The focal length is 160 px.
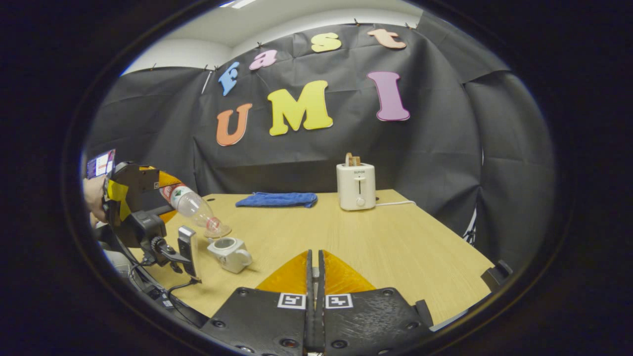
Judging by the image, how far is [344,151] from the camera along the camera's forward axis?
27.62 inches

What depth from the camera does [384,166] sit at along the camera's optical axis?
0.675 meters

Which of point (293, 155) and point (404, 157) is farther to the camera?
point (293, 155)

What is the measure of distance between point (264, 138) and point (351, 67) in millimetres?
667

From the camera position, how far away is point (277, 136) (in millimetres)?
796

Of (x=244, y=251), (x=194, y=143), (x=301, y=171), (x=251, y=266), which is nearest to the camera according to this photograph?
(x=244, y=251)

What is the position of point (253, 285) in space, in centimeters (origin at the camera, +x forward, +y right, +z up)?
(18.0, -10.3, -18.6)

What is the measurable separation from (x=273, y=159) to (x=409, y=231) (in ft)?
2.391

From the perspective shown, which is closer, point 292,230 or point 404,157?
point 292,230

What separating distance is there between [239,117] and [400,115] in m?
0.947

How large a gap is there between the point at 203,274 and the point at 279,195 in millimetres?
557

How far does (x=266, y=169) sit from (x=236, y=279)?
70.4 centimetres

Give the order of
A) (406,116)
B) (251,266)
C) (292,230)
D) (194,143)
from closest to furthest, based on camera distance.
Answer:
(251,266) < (292,230) < (406,116) < (194,143)

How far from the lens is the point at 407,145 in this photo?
0.600 meters

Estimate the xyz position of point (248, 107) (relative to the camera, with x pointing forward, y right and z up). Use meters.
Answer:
(0.838, -0.460, 0.553)

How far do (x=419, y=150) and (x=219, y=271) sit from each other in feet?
2.663

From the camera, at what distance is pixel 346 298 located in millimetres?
61

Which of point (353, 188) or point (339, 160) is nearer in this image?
point (353, 188)

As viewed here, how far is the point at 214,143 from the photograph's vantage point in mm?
919

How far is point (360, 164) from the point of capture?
57.4 cm

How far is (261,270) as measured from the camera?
0.737ft

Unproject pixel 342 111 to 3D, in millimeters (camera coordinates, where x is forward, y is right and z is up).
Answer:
(667, 114, 377)

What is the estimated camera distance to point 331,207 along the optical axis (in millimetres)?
575
